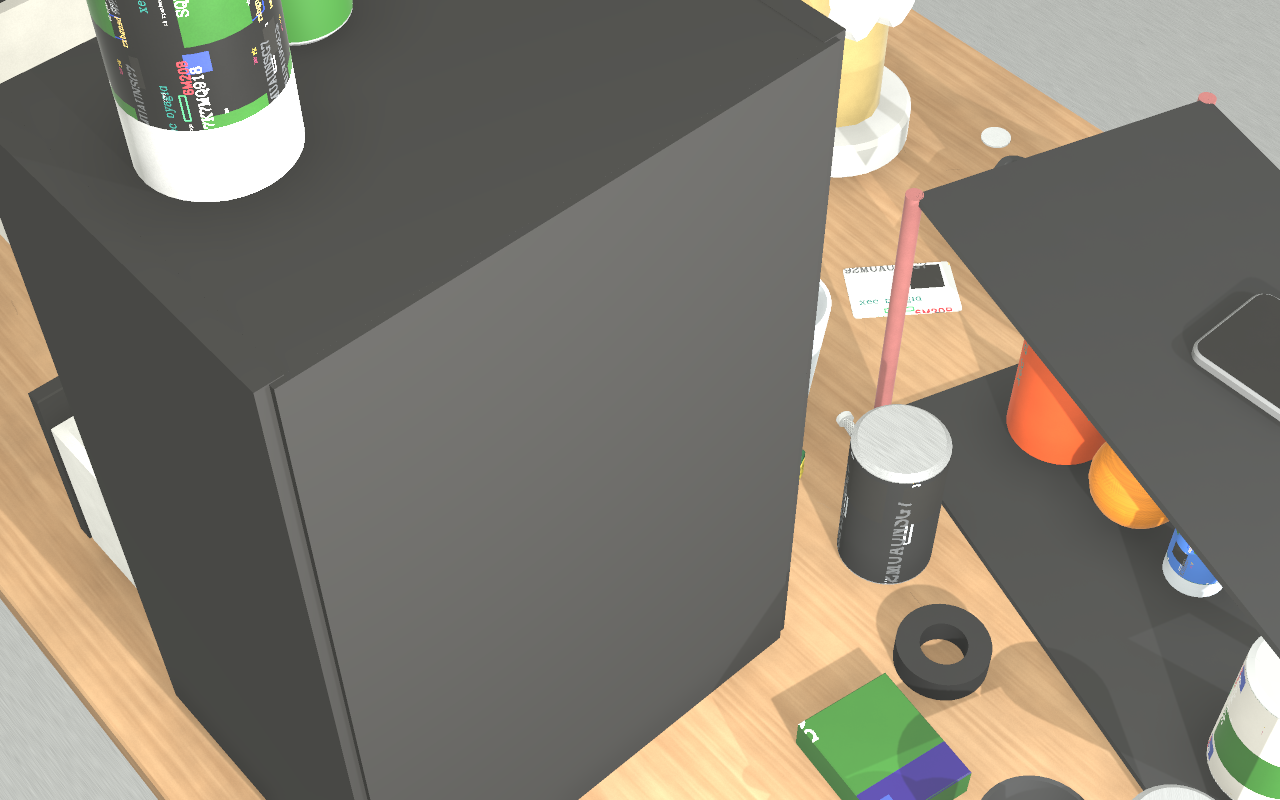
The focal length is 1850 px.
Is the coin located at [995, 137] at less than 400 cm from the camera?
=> Yes.
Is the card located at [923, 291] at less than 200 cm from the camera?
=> Yes.
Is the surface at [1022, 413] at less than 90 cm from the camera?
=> No.
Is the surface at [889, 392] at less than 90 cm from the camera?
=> No.
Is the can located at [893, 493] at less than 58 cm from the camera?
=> No.
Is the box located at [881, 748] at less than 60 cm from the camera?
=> No.
